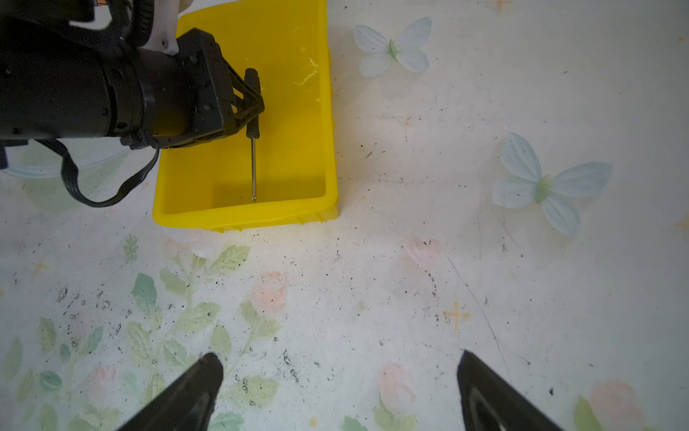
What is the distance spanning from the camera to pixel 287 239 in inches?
11.08

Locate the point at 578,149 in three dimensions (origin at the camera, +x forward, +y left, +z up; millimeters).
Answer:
(253, -252, 75)

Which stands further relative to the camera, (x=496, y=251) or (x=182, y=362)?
(x=182, y=362)

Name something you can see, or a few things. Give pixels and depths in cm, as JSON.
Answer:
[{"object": "table", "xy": [410, 279], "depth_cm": 25.1}, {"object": "bin", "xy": [246, 218], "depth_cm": 21.4}, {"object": "screwdriver", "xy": [253, 164], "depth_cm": 28.6}]

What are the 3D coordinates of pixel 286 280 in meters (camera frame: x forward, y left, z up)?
(0.271, 0.059, -0.058)

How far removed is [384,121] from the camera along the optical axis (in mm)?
295

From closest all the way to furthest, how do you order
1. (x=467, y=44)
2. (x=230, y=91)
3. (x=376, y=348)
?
(x=230, y=91) → (x=376, y=348) → (x=467, y=44)

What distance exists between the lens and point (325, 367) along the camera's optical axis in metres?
0.25

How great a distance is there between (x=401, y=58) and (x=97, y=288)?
1.566 feet

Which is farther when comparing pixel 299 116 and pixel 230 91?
pixel 299 116

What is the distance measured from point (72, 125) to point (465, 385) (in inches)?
8.89

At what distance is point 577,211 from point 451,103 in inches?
6.57

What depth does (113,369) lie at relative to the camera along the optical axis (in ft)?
0.92

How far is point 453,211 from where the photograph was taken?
0.850 feet

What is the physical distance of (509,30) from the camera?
0.29 meters

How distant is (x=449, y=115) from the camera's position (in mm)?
284

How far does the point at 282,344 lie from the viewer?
258 mm

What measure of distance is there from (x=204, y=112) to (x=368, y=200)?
0.17 metres
